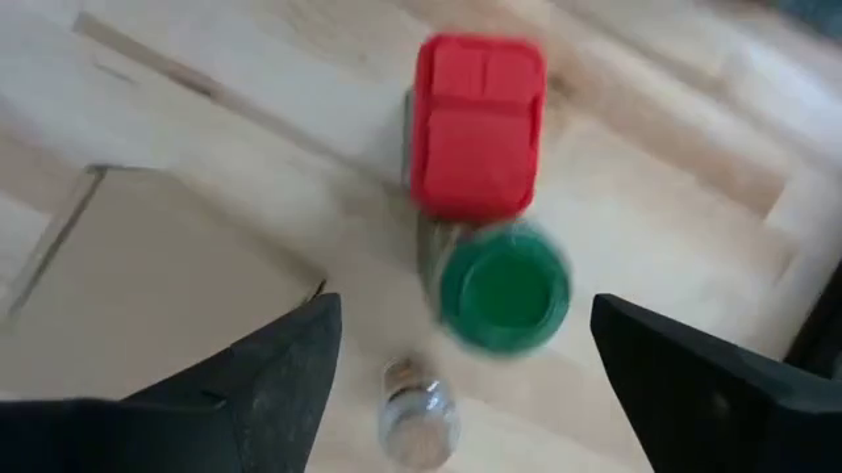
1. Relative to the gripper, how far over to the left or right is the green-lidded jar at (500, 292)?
The arm's lateral step to align the jaws with the green-lidded jar at (500, 292) is 1.2 centimetres to the right.
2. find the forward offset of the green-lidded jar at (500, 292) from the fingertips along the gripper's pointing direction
In the gripper's forward direction, the gap from the tips to the green-lidded jar at (500, 292) measures 2.7 centimetres.
